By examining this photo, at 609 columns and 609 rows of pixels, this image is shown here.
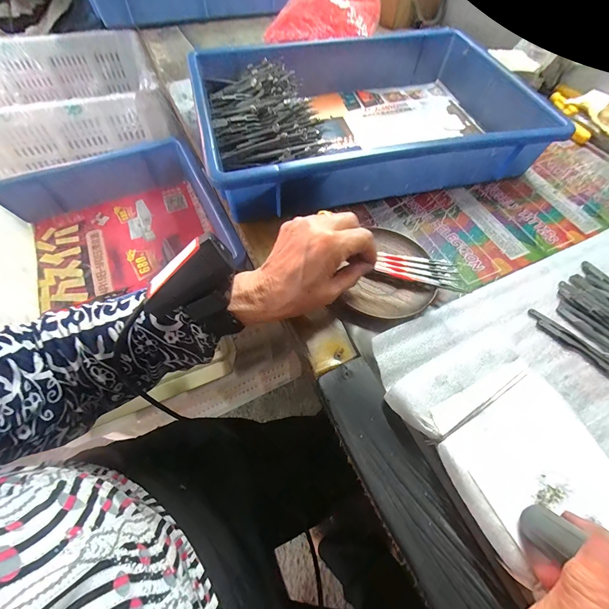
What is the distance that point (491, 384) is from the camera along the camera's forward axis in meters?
0.237

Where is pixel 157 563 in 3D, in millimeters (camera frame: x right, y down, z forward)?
(-104, 183, 213)

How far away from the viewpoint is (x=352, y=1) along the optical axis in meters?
0.511

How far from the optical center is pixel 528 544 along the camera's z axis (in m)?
0.190

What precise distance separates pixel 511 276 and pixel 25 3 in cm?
120.2

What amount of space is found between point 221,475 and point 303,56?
56.1cm

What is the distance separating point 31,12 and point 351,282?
1.142 meters

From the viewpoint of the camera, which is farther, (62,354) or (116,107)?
(116,107)

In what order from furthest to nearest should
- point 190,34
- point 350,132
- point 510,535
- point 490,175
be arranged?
point 190,34 > point 350,132 > point 490,175 > point 510,535

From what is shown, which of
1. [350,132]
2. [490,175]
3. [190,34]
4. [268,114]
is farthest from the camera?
[190,34]

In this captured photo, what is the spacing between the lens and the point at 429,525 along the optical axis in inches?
8.42

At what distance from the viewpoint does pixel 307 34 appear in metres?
0.529

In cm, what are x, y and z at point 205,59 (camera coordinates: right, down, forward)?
(-13.6, -33.7, 41.3)

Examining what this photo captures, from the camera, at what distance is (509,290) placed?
12.52 inches

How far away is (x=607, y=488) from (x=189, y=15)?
913 mm

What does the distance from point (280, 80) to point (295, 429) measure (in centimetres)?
45.9

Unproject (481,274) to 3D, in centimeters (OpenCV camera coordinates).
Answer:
(19.8, -3.4, 33.4)

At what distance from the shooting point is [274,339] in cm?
54.7

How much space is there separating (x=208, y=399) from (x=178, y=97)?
0.633m

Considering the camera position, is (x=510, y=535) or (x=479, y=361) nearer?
(x=510, y=535)

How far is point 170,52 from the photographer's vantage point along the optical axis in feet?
1.835

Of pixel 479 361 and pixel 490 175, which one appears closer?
pixel 479 361

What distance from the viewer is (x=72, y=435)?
29.1 cm
